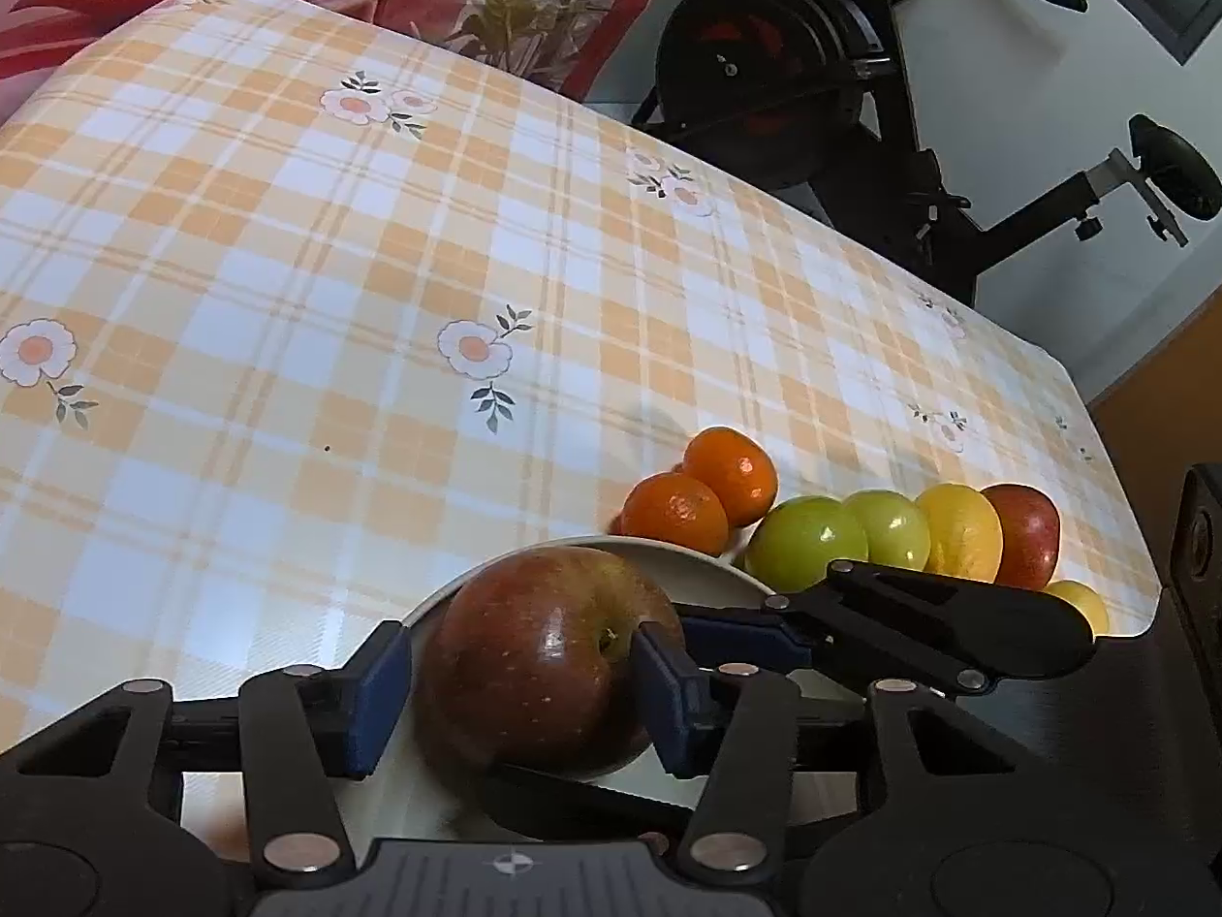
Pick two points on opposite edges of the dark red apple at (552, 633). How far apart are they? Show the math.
Physical span ≈ 5.1 cm
Edges: (540, 768), (560, 547)
Span in the image = √((560 − 540)² + (768 − 547)²) = 222 px
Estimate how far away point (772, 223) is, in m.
0.466
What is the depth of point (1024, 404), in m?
0.501
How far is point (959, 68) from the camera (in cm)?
114.0
